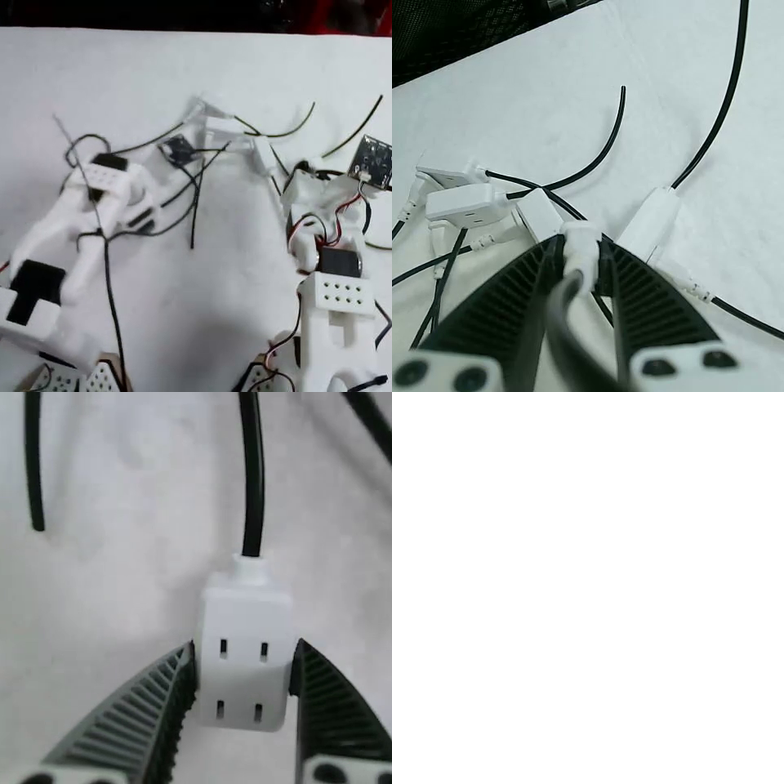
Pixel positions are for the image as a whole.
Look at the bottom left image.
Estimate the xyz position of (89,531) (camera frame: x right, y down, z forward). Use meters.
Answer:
(-0.032, -0.017, 0.115)

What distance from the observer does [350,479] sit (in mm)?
103

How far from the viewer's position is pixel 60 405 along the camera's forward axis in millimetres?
100

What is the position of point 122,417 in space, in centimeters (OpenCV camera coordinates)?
(-2.0, -4.6, 10.0)

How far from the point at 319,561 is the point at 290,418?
0.140ft

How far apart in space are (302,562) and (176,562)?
0.129ft

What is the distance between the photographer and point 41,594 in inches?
4.90

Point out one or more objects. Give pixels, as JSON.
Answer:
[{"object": "white outlet block", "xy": [244, 616]}]

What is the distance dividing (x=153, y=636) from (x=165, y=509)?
0.045 metres

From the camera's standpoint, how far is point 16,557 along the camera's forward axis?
120 mm

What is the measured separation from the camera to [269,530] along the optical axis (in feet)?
0.366

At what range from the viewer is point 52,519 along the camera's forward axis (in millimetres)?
113

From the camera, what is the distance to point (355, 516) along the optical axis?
0.108m

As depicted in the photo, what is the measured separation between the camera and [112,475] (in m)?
0.107

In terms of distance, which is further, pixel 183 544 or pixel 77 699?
pixel 77 699

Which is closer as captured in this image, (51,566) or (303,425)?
(303,425)

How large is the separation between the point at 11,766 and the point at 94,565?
101 millimetres

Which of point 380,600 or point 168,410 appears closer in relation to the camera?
point 168,410
